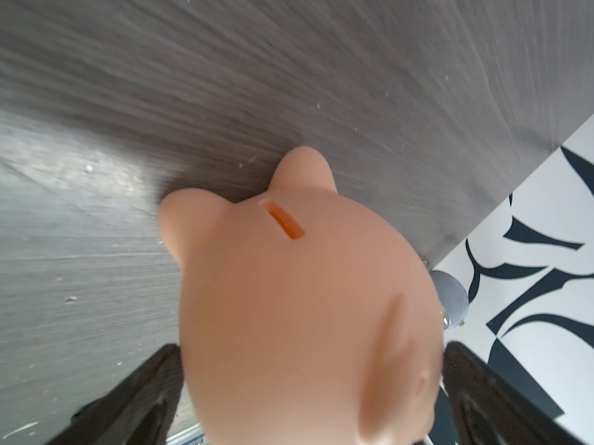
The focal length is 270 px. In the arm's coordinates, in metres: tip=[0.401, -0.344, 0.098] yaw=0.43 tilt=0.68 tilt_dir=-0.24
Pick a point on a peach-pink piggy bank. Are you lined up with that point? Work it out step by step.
Peach-pink piggy bank: at (312, 326)
Spot straight below the gripper: (225, 206)
Gap right in the picture ≈ 0.001 m
Gap up in the picture ≈ 0.027 m (measured in the arm's xy plane; from this camera angle, the point appears below the landing spot)
Picture right, in the arm's axes = (cos(yaw), sin(yaw)) = (cos(0.43), sin(0.43)) = (0.909, 0.417)
Picture up, in the arm's axes = (-sin(yaw), cos(yaw)) = (-0.417, 0.909)
Move = gap right × picture right + gap up × picture up = 0.001 × (0.909, 0.417) + 0.027 × (-0.417, 0.909) = (-0.010, 0.025) m
New position = tip + move = (0.401, -0.344) + (-0.010, 0.025) = (0.391, -0.319) m
Length of the move = √((-0.010)² + 0.025²) = 0.027 m
Lined up (within 0.02 m)? 0.027 ≥ 0.02, so no
